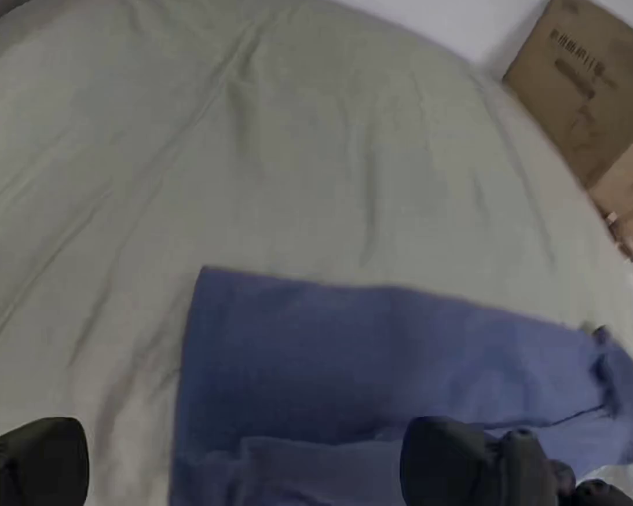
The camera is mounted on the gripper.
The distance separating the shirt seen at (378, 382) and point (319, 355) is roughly 4.5 cm.
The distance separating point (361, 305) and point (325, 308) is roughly 2.8 cm.
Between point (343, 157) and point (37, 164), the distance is 28.2 cm.
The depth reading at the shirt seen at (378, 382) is 20.5 cm.
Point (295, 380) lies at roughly 18.7 cm from the camera.
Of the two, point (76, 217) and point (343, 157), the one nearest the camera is point (76, 217).
